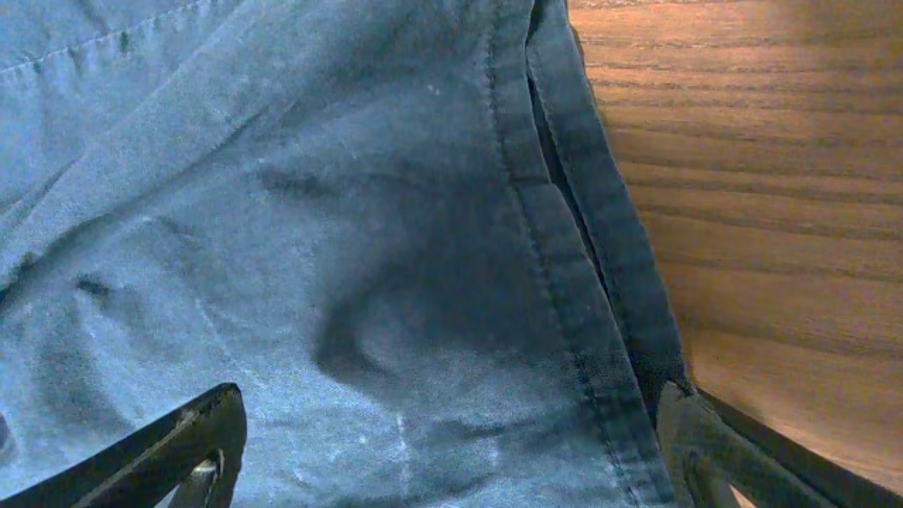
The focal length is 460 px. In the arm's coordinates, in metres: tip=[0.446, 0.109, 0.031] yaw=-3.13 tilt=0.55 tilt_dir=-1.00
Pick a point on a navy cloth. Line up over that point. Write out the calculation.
Navy cloth: at (318, 213)
Where the gripper would land: (488, 377)
Gap right in the image ~ -0.057 m
Gap up in the image ~ 0.049 m
Image right, in the arm's axes = (cos(yaw), sin(yaw)) = (cos(-3.13), sin(-3.13)) = (-1.000, -0.012)
Image up, in the arm's axes = (-sin(yaw), cos(yaw)) = (0.012, -1.000)
Move = gap right * image right + gap up * image up = -0.057 * (-1.000, -0.012) + 0.049 * (0.012, -1.000) = (0.058, -0.048) m
Goal = tip + move = (0.446, 0.109) + (0.058, -0.048) = (0.504, 0.061) m
Length of the move = sqrt(0.058**2 + (-0.048)**2) = 0.075 m
Lined up before moving (within 0.02 m)? 0.075 >= 0.02, so no
